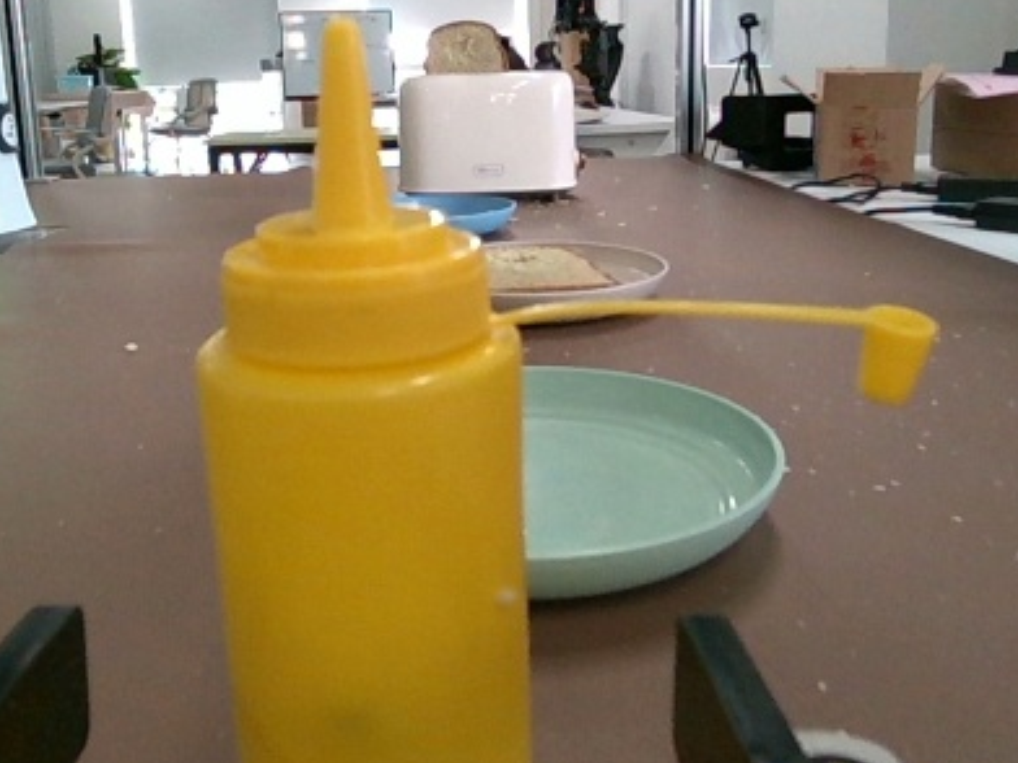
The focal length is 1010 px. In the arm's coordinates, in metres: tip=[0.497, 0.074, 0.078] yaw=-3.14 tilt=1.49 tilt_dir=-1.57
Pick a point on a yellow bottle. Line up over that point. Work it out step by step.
Yellow bottle: at (359, 372)
Going straight down, the gripper lands at: (390, 632)
Offset right in the image: about 0.000 m
Offset up in the image: about -0.023 m, after correcting for the viewing angle (in raw pixels, the point is above the landing spot)
Image right, in the arm's axes = (cos(yaw), sin(yaw)) = (cos(-3.14), sin(-3.14)) = (-1.000, -0.002)
Image up, in the arm's axes = (-sin(yaw), cos(yaw)) = (0.002, -1.000)
Move = offset right * image right + offset up * image up = 0.000 * (-1.000, -0.002) + (-0.023) * (0.002, -1.000) = (0.000, 0.023) m
Goal = tip + move = (0.497, 0.074) + (0.000, 0.023) = (0.497, 0.097) m
Length of the move = sqrt(0.000^2 + 0.023^2) = 0.023 m
Lined up already (within 0.02 m)? 0.023 >= 0.02, so no
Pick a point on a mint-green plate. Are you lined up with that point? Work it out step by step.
Mint-green plate: at (647, 471)
Going straight down, the gripper lands at: (390, 632)
Offset right in the image: about 0.088 m
Offset up in the image: about 0.234 m
Image right, in the arm's axes = (cos(yaw), sin(yaw)) = (cos(-3.14), sin(-3.14)) = (-1.000, -0.002)
Image up, in the arm's axes = (-sin(yaw), cos(yaw)) = (0.002, -1.000)
Move = offset right * image right + offset up * image up = 0.088 * (-1.000, -0.002) + 0.234 * (0.002, -1.000) = (-0.088, -0.234) m
Goal = tip + move = (0.497, 0.074) + (-0.088, -0.234) = (0.409, -0.160) m
Length of the move = sqrt((-0.088)^2 + (-0.234)^2) = 0.250 m
Lined up (within 0.02 m)? 0.250 >= 0.02, so no
